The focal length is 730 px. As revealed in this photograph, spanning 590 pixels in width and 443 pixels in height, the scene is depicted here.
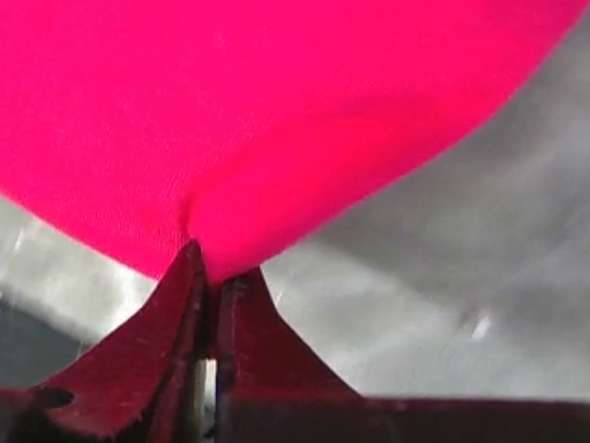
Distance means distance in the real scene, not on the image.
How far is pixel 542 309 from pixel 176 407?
0.12 m

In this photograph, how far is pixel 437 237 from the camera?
161 mm

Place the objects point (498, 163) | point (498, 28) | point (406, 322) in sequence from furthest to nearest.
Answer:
point (406, 322) > point (498, 163) > point (498, 28)

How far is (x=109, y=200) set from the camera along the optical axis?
0.15 metres

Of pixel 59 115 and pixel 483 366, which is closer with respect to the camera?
pixel 59 115

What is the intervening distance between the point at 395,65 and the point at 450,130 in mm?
18

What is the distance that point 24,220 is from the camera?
7.52 inches

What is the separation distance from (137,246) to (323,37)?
0.06 m

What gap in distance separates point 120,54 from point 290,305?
0.08 meters

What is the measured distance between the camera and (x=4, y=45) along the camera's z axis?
0.474 ft

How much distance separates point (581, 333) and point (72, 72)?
0.408 ft

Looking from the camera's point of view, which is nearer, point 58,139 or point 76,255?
point 58,139

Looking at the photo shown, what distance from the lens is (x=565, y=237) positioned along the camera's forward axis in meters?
0.15

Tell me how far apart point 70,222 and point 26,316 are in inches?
2.50

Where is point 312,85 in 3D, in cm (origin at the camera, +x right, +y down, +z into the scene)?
(0.3, -2.5, 13.4)

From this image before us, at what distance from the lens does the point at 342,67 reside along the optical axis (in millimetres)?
131

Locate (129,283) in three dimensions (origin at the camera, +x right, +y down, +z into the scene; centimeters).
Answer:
(-4.5, 1.7, 19.5)

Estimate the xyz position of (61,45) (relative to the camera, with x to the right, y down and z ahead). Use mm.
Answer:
(-47, -35, 141)

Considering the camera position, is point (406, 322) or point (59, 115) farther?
point (406, 322)

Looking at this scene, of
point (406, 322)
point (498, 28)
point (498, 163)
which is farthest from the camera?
point (406, 322)

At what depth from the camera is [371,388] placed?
0.20m

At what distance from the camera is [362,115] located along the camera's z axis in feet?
0.44

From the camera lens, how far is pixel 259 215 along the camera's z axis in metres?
0.14
